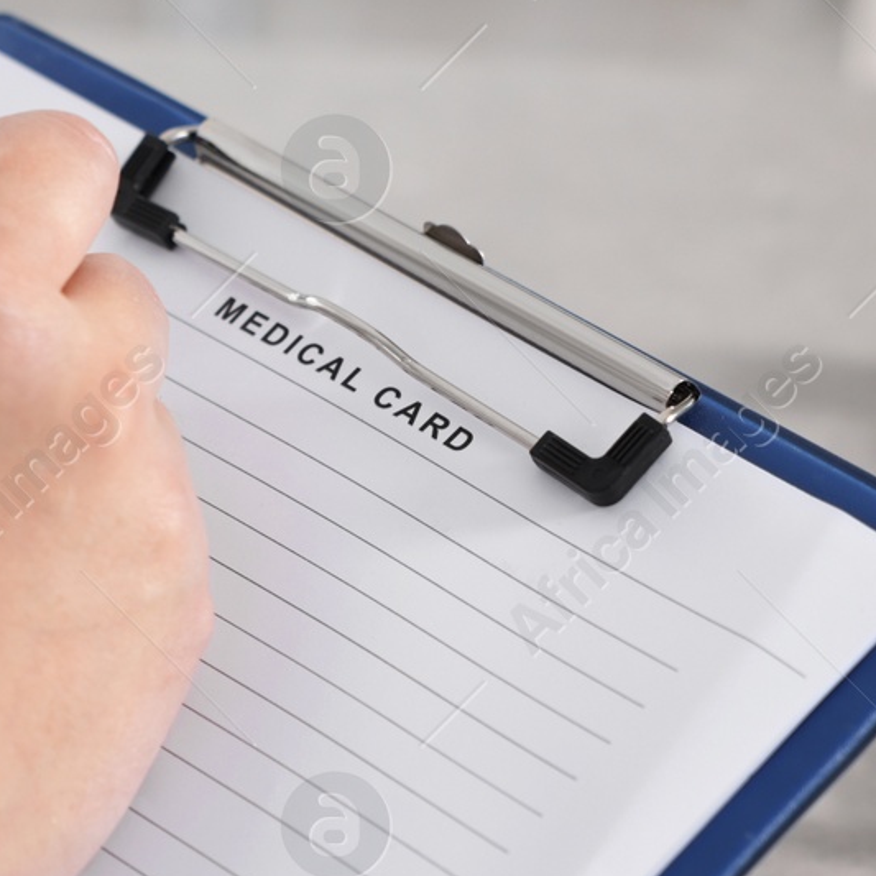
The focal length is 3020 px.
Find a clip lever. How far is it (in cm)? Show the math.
Position in the image: (534, 442)
Edge pixels: (120, 170), (651, 464)
Apparent span = √((651 - 120)² + (464 - 170)²) = 607 px
True span ≈ 11.5 cm
Depth = focal length × true span / apparent span = 3020 × 11.5 / 607 = 57.2 cm
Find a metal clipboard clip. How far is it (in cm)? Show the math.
Position in the image: (438, 275)
Edge pixels: (138, 143), (669, 438)
Apparent span = √((669 - 138)² + (438 - 143)²) = 607 px
True span ≈ 12.0 cm
Depth = focal length × true span / apparent span = 3020 × 12.0 / 607 = 59.7 cm
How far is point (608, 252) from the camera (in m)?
0.91
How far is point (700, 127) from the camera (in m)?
0.99
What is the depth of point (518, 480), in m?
0.58
